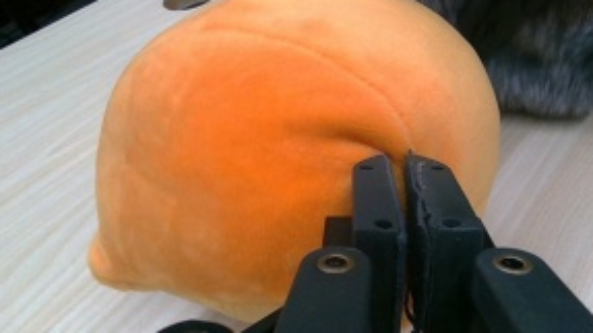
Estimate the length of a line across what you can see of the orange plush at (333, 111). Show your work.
Real size ~ 12.4 cm
Edges: (99, 228), (467, 46)
Apparent size = sqrt((467 - 99)**2 + (228 - 46)**2) = 411 px
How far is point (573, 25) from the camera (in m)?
0.191
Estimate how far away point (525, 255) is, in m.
0.073
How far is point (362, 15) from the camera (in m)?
0.135
